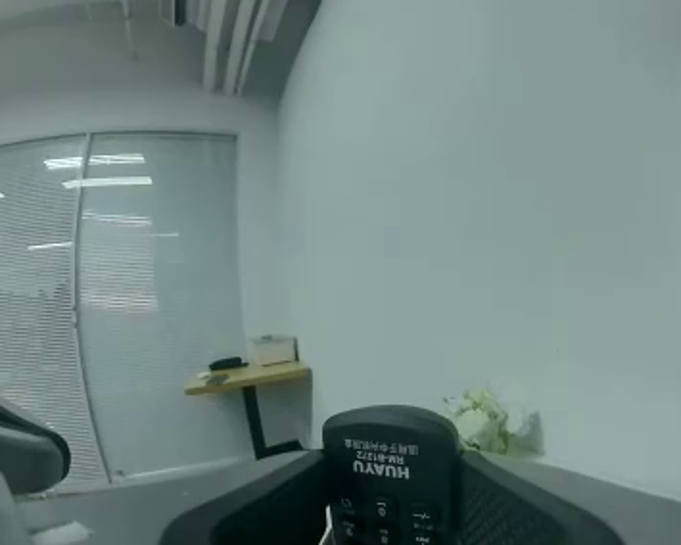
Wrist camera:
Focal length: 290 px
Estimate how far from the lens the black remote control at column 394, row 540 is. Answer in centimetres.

7.4 centimetres.

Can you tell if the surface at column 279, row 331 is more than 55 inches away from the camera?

Yes.

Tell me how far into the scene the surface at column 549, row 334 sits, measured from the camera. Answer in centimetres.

32.1 centimetres.

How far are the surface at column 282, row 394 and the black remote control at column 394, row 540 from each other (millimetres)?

1935 millimetres.

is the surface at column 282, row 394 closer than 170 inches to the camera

Yes.

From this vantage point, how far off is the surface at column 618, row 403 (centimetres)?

22.1 centimetres.

